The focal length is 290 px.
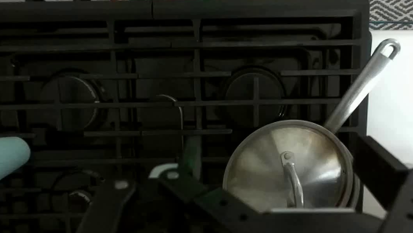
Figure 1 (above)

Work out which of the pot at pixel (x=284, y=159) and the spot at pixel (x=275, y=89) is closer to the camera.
the pot at pixel (x=284, y=159)
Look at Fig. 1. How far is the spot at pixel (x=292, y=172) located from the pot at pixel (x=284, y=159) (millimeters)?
23 mm
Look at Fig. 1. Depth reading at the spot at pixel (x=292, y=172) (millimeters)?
378 mm
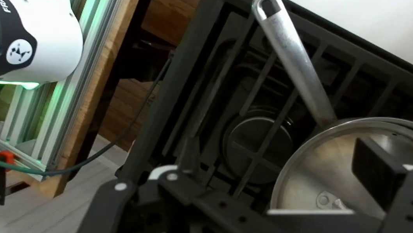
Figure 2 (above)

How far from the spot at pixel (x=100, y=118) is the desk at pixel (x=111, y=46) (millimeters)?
186 mm
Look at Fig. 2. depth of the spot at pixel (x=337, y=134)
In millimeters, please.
289 mm
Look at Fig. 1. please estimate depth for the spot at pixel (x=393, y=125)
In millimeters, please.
528 mm
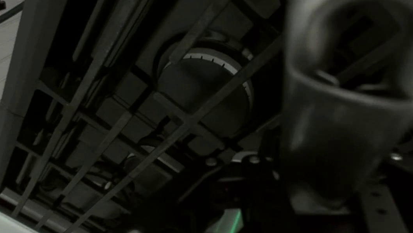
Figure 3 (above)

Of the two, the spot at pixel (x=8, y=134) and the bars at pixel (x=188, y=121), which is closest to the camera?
the bars at pixel (x=188, y=121)
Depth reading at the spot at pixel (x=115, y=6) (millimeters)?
282 mm
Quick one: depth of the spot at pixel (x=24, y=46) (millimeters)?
294 mm
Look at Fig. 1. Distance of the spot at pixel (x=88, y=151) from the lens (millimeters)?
566 mm
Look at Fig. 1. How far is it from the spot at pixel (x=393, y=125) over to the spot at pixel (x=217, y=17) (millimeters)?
387 mm
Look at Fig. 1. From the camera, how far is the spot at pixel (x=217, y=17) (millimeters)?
496 mm
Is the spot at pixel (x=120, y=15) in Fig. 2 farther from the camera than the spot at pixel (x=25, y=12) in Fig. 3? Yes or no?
yes
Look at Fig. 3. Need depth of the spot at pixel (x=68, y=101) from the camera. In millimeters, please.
335 mm
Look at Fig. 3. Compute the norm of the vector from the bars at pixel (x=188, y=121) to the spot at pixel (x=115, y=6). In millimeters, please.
131 mm
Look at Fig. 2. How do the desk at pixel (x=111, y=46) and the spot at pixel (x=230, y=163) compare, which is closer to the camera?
the spot at pixel (x=230, y=163)
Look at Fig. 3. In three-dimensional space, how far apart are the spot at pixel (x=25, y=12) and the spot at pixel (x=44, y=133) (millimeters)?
221 mm
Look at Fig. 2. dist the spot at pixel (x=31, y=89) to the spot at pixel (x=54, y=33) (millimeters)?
145 mm
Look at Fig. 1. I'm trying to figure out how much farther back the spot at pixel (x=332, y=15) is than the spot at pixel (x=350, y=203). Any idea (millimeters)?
65 mm
